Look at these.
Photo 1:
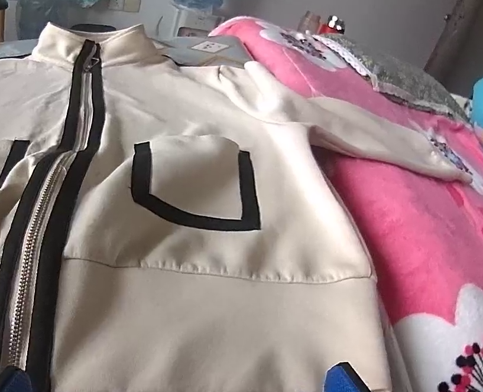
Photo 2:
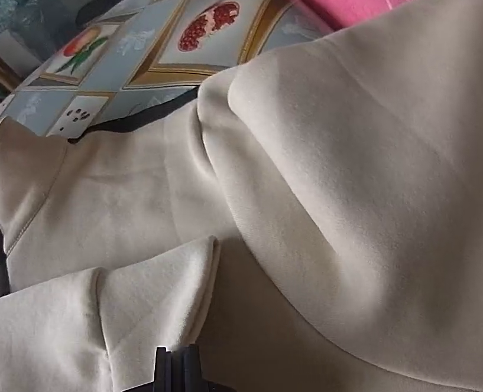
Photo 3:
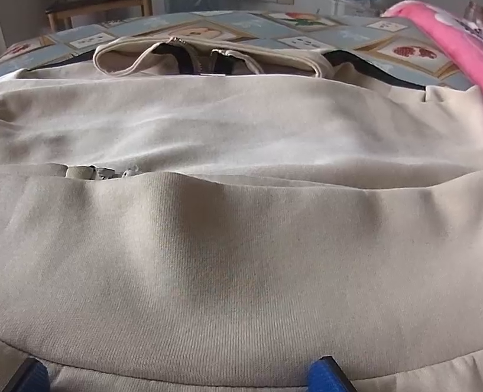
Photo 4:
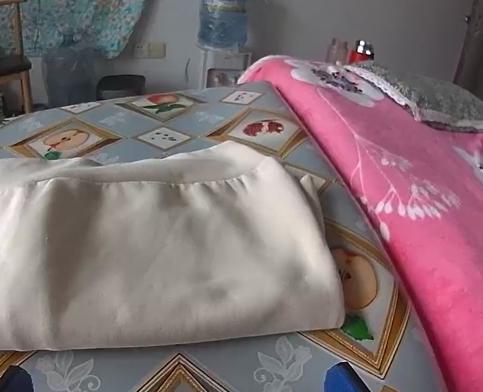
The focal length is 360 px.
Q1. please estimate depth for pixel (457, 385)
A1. Depth: 24.9 cm.

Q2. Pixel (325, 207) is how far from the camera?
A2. The depth is 38.4 cm.

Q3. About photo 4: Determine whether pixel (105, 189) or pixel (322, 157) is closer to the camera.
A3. Pixel (105, 189) is closer.

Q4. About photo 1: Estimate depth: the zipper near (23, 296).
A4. It's roughly 16.4 cm from the lens.

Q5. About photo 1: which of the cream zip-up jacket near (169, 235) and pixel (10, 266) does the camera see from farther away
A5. It would be the cream zip-up jacket near (169, 235).

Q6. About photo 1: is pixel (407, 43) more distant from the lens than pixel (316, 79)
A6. Yes

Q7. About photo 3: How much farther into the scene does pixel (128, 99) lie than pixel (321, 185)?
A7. Around 9.6 cm deeper.

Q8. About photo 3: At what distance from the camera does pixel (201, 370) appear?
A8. About 10.7 cm.

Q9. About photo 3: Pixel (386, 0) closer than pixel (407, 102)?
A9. No

